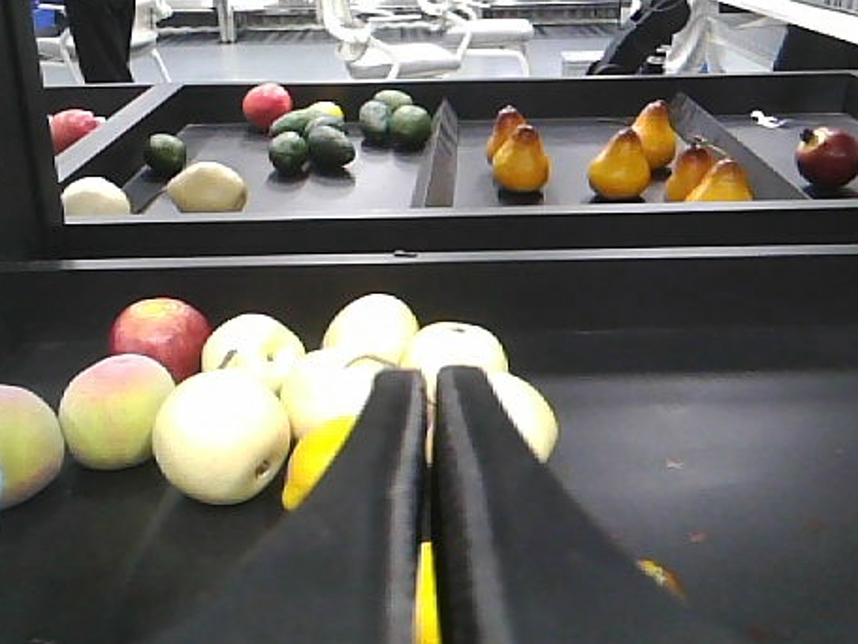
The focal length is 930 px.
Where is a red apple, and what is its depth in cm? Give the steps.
Pixel: (266, 100)
Opposite edges: (247, 119), (283, 89)
Apparent size = √((283 − 247)² + (119 − 89)²) = 47 px
Physical size ≈ 7.8 cm
Depth = focal length × physical size ÷ apparent size = 930 × 7.8 ÷ 47 = 154.3 cm
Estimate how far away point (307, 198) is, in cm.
120.5
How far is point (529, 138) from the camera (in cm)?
118.7
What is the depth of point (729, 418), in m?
0.693
